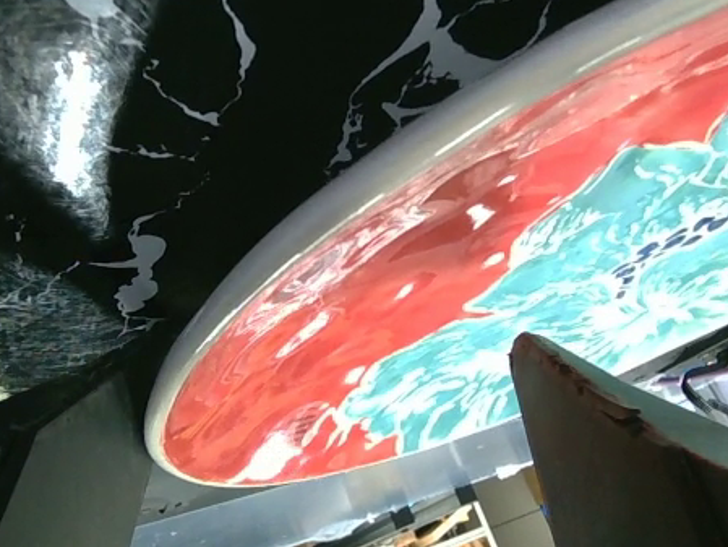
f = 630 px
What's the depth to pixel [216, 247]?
The depth of pixel [216, 247] is 12.3cm.

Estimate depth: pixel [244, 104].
From where the picture was taken, pixel [244, 104] is about 9.1cm away.

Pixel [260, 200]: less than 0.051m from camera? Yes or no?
No.

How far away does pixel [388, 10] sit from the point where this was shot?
The depth of pixel [388, 10] is 8.5cm.

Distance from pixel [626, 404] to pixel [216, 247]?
Pixel [216, 247] and pixel [626, 404] sit about 7.7cm from each other.

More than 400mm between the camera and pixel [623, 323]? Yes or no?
No.

